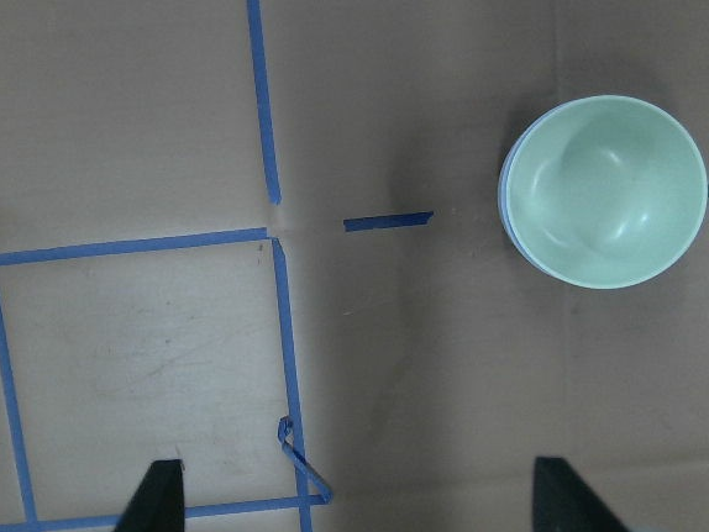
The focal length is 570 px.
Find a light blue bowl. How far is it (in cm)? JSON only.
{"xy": [603, 185], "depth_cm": 46.0}
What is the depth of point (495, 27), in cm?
45.2
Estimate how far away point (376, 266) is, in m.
0.476
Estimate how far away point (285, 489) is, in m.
0.501
